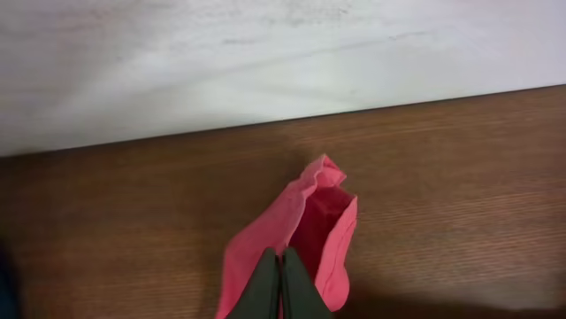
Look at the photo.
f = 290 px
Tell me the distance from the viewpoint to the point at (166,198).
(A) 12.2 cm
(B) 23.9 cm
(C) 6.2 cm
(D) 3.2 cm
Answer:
B
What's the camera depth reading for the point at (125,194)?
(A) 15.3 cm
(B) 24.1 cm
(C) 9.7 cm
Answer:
B
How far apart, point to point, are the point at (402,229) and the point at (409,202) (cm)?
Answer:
2.3 cm
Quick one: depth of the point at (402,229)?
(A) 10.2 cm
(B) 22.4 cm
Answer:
B
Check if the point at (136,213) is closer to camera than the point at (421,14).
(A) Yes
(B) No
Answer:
B
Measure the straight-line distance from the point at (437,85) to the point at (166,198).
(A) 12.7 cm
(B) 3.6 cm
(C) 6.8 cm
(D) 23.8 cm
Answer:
D
